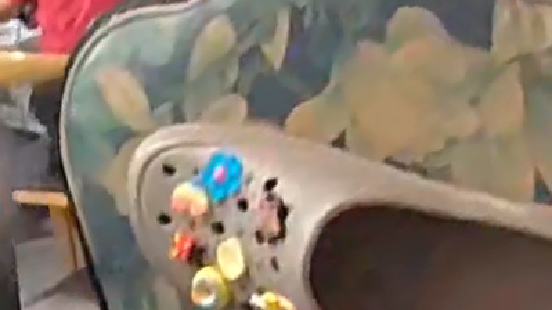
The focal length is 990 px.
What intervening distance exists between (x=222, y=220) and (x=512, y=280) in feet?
0.503

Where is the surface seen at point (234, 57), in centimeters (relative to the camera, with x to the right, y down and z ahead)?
(-2.5, -5.8, 59.2)

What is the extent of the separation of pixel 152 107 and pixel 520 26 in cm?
23.3

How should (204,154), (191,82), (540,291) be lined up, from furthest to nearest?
(191,82), (204,154), (540,291)

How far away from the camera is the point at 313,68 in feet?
1.866

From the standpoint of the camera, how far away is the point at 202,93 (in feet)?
1.995

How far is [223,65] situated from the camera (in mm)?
597

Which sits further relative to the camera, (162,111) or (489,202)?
(162,111)

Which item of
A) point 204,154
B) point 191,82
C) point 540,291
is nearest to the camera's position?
point 540,291

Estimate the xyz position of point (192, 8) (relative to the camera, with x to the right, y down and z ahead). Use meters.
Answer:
(-0.051, -0.090, 0.608)

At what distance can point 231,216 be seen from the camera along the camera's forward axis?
0.539 meters

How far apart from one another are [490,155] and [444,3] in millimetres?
83

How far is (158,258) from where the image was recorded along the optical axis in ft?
1.872

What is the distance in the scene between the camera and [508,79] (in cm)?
51.9

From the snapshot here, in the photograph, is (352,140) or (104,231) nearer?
(352,140)

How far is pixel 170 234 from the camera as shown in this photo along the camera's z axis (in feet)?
1.837

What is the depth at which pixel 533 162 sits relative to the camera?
20.54 inches

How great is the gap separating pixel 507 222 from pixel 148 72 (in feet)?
0.811

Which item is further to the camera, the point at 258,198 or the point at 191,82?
the point at 191,82

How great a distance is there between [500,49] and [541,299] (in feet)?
0.418

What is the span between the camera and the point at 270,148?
1.800ft

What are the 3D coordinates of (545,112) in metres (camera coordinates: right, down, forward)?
(0.135, -0.021, 0.515)

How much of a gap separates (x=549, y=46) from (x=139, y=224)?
0.808 feet
